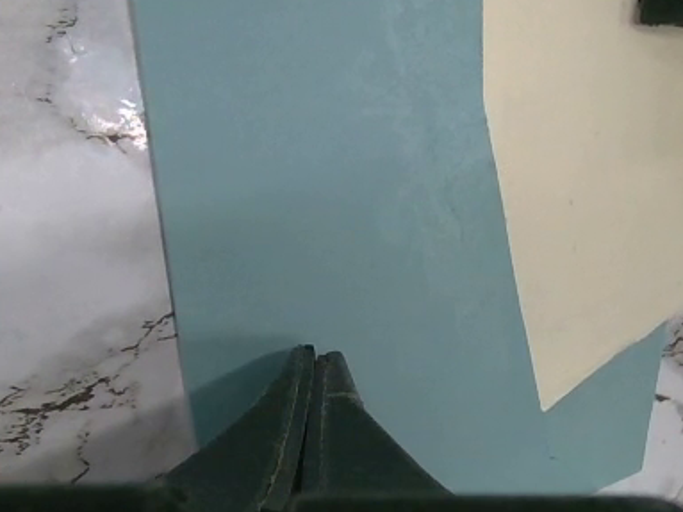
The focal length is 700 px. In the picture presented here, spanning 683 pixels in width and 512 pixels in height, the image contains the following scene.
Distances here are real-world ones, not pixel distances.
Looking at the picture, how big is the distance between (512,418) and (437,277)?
1.73 inches

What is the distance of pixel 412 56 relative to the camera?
0.543 ft

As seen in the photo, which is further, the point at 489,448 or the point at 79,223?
the point at 489,448

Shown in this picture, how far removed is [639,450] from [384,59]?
0.443 feet

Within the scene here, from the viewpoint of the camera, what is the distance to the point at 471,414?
174 mm

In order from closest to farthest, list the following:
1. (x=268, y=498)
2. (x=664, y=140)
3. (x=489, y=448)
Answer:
(x=268, y=498) → (x=489, y=448) → (x=664, y=140)

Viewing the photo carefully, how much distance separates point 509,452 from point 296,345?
0.068 m

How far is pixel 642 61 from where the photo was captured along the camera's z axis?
7.94 inches

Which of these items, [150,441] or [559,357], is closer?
[150,441]

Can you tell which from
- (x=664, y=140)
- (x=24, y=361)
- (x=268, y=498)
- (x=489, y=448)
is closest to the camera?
(x=268, y=498)

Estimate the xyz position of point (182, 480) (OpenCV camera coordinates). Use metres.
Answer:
(-0.018, 0.026, 0.080)

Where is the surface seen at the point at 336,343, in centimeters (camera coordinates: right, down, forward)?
(-0.1, 2.0, 15.7)

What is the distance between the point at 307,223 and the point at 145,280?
1.46 inches

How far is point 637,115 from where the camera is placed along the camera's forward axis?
0.201 metres

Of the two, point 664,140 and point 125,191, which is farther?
point 664,140

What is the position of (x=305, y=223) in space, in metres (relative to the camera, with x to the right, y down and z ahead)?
(-0.008, -0.007, 0.153)

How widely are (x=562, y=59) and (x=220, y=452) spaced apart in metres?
0.145

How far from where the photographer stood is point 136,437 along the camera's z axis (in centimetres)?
13.7

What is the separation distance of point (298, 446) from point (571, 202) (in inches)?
4.90

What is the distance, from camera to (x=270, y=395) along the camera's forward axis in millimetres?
114

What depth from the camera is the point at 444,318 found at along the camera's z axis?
0.559 ft

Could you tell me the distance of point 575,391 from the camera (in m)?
0.190

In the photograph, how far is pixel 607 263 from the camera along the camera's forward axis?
0.196 m
